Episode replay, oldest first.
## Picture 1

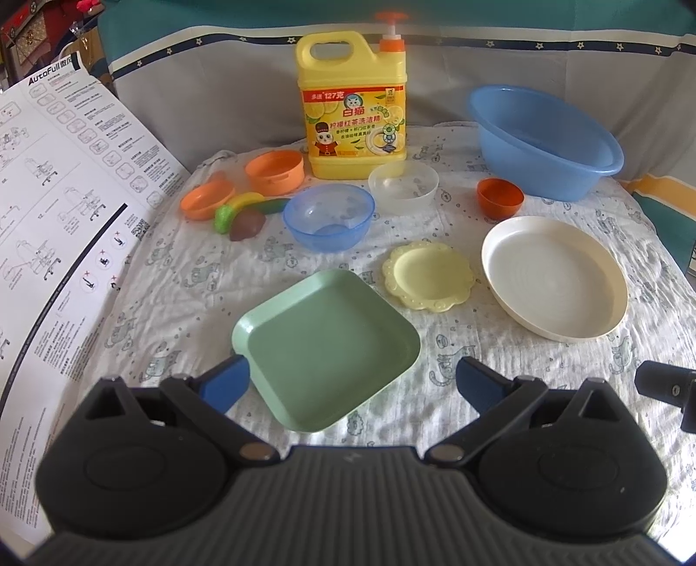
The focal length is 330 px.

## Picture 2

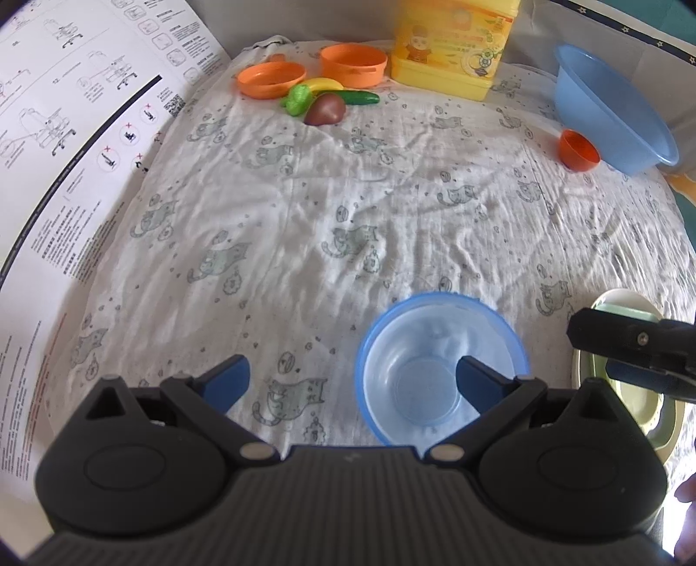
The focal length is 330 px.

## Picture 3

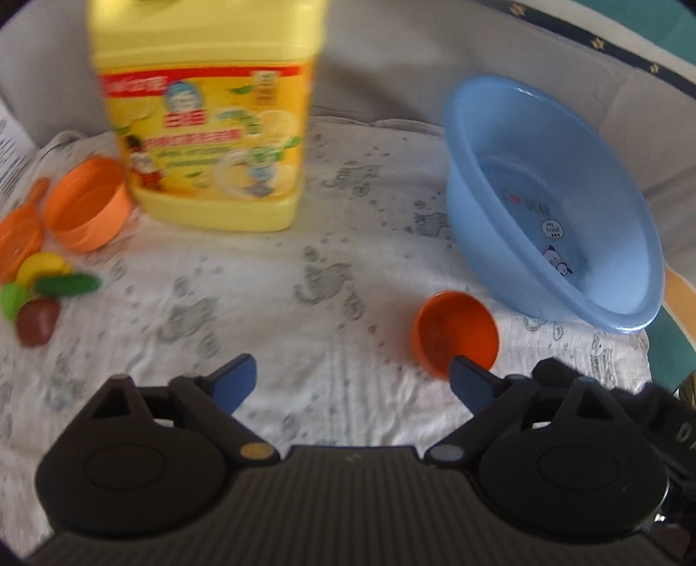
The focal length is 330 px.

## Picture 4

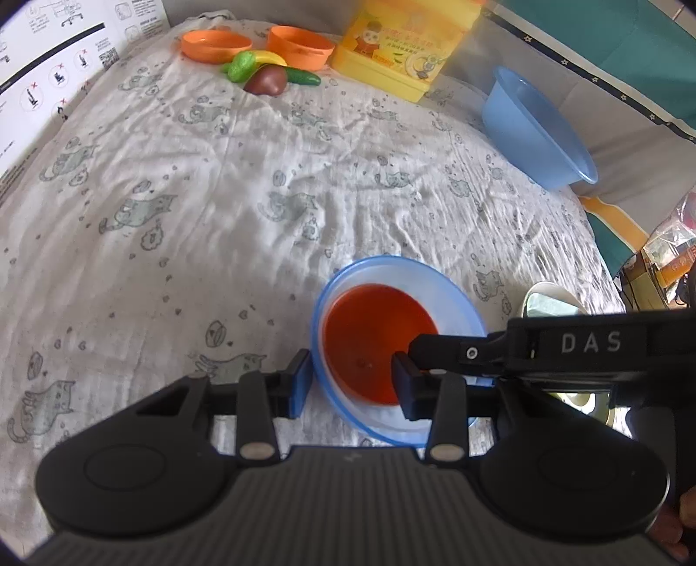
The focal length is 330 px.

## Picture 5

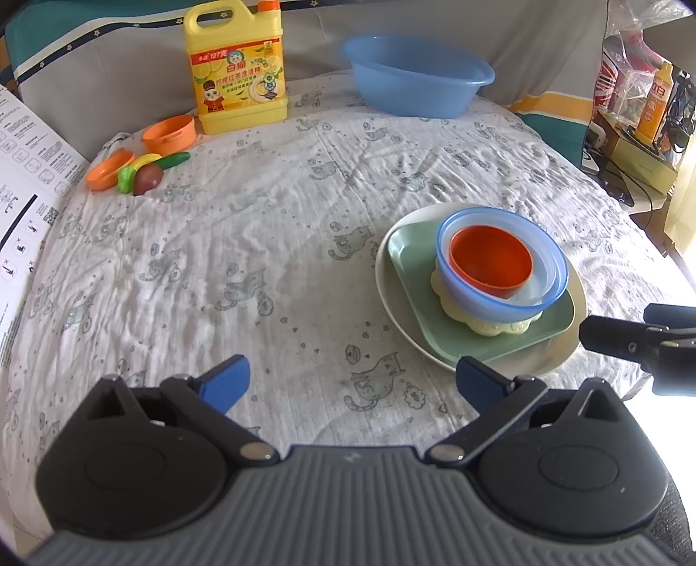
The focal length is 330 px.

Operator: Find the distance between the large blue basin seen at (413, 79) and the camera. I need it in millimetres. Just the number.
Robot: 396
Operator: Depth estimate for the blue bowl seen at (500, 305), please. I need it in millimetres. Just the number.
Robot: 191
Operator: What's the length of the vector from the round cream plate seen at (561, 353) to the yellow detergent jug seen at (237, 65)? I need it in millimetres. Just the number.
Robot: 526
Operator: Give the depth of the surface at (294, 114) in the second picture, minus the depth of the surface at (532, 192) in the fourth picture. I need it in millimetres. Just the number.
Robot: -124
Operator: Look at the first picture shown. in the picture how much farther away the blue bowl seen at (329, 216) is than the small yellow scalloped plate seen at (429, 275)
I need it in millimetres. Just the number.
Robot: 76
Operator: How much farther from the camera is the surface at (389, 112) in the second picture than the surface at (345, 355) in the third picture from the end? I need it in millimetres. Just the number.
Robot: 132
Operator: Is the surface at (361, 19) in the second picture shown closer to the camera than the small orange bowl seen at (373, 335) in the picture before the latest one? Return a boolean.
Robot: False
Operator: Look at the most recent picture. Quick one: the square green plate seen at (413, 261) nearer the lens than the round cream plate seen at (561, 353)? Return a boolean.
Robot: False
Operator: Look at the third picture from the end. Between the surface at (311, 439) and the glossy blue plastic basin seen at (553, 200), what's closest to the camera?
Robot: surface at (311, 439)
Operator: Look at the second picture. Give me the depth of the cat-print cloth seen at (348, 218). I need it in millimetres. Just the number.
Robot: 271
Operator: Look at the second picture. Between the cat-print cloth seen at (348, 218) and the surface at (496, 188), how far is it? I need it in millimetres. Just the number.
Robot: 164
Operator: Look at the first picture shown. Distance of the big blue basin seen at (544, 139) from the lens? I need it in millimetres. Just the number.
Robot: 500
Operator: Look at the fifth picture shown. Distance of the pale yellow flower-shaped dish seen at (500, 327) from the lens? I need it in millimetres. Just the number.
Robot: 218
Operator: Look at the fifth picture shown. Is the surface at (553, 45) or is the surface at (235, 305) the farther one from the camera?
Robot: surface at (553, 45)
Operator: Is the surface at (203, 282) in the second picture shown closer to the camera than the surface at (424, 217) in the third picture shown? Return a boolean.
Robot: True
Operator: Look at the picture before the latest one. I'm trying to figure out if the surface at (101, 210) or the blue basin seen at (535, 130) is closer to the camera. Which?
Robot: surface at (101, 210)
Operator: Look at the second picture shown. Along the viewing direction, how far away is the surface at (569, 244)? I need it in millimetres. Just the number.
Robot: 282
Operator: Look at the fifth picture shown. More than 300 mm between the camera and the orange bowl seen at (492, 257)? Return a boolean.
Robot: False
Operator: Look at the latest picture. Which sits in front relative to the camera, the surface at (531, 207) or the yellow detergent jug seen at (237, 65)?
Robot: surface at (531, 207)
